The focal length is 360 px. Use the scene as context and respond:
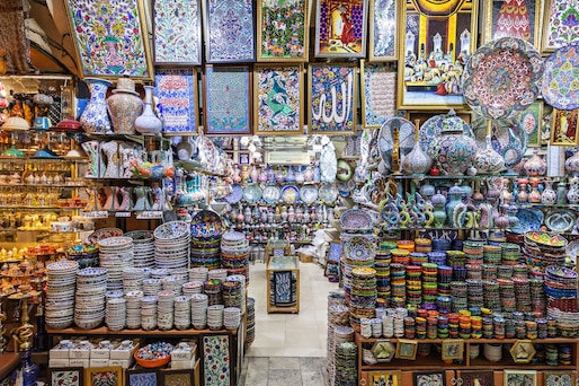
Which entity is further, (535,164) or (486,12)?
(535,164)

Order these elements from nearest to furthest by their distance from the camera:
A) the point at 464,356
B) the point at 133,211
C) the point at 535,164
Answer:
1. the point at 464,356
2. the point at 133,211
3. the point at 535,164

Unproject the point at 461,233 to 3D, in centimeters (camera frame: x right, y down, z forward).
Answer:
(152, 35, 315)

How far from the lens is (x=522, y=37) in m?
3.02

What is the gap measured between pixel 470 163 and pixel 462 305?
44.8 inches

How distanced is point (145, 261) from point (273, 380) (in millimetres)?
1466

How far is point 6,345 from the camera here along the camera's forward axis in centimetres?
296

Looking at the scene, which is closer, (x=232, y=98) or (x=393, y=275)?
(x=393, y=275)

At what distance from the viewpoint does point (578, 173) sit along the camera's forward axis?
448cm

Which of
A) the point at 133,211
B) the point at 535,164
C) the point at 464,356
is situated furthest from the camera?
the point at 535,164

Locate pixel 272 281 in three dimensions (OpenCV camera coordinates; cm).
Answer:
(-23, 117, 479)

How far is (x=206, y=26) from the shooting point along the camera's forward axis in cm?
312

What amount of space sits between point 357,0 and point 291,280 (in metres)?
3.27

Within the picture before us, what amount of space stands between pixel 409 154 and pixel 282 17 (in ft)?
5.11

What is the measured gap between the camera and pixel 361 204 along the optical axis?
5.92 metres

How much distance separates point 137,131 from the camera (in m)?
3.13

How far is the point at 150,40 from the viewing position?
128 inches

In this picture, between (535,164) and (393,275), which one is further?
(535,164)

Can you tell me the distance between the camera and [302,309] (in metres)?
4.89

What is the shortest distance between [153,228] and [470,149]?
298cm

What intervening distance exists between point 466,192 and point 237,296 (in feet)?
6.86

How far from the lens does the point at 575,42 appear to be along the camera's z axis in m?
2.98

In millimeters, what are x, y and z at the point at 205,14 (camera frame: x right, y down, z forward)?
(-700, -1495, 3107)
